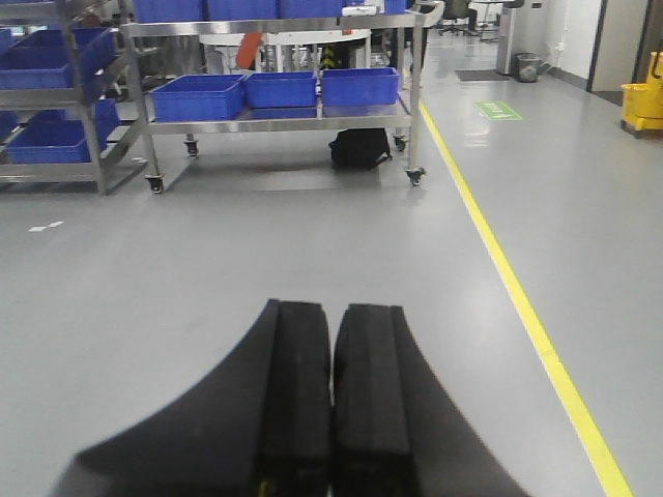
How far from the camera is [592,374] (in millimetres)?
1433

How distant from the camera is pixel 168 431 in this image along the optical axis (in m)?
0.073

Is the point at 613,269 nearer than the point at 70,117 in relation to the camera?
Yes

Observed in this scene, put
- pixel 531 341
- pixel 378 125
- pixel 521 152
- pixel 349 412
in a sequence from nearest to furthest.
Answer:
pixel 349 412
pixel 531 341
pixel 378 125
pixel 521 152

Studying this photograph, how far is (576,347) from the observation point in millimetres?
1537

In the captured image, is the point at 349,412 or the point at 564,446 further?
the point at 564,446

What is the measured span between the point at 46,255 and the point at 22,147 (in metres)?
0.876

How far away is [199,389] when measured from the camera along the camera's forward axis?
88mm

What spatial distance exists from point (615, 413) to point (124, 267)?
171.0 centimetres

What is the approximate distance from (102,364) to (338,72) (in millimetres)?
2253

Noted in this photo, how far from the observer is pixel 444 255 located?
2.054 m

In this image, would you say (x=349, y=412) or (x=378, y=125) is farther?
(x=378, y=125)

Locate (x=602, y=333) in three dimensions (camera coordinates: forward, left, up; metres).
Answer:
(1.598, -0.860, -0.338)

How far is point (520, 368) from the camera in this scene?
1.456m

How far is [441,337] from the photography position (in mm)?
1581

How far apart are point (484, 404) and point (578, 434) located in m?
0.222

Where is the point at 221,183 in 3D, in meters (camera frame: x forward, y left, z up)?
(2.862, 0.580, 0.233)

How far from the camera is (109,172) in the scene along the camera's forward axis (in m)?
2.818

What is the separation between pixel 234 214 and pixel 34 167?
45.29 inches

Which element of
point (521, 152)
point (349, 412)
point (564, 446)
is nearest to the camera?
point (349, 412)

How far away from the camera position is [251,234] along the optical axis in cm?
226.0

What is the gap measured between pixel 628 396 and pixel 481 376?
374 mm

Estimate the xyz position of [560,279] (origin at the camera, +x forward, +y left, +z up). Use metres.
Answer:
(1.883, -0.864, -0.197)
